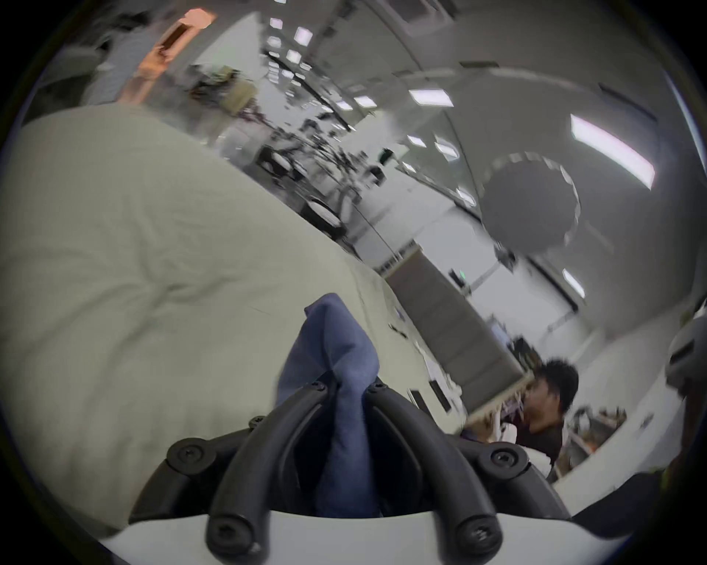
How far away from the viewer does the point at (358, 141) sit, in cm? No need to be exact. 519 cm
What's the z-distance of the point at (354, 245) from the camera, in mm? 3869 mm
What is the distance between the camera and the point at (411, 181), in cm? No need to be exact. 357 cm
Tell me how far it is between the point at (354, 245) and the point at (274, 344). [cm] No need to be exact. 360 cm
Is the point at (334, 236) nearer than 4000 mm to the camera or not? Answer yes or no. Yes
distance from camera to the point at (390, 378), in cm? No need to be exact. 60 cm
